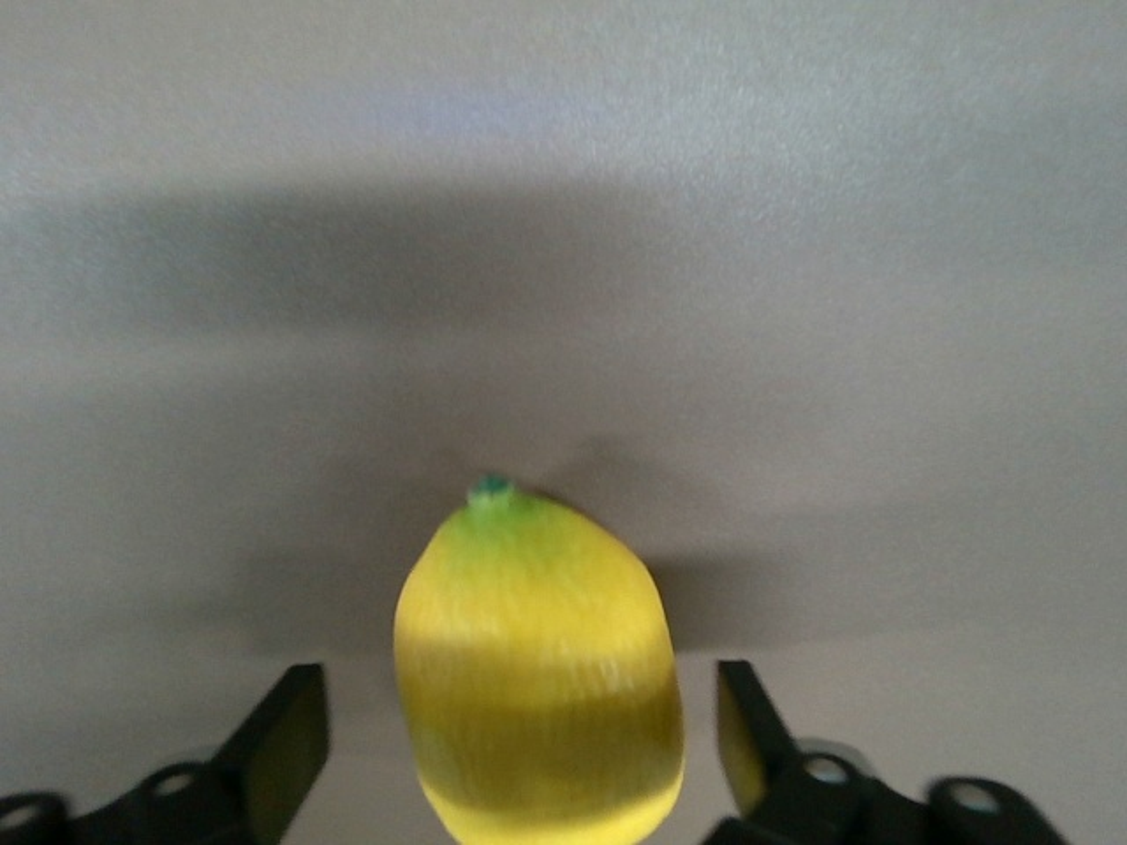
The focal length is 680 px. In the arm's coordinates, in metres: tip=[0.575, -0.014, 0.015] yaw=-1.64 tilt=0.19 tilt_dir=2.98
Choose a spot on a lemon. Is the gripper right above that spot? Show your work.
Lemon: pixel (537, 673)
Where the gripper would land: (523, 673)
Offset right in the image ≈ 0.005 m
Offset up in the image ≈ 0.023 m
Image right, in the arm's axes = (cos(yaw), sin(yaw)) = (cos(-1.64), sin(-1.64)) = (-0.069, -0.998)
Image up, in the arm's axes = (-sin(yaw), cos(yaw)) = (0.998, -0.069)
Move = offset right × image right + offset up × image up = 0.005 × (-0.069, -0.998) + 0.023 × (0.998, -0.069) = (0.023, -0.007) m
Target = tip + move = (0.575, -0.014) + (0.023, -0.007) = (0.598, -0.021) m
Length of the move = √(0.023² + (-0.007)²) = 0.024 m
Lined up (within 0.02 m)? 0.024 ≥ 0.02, so no
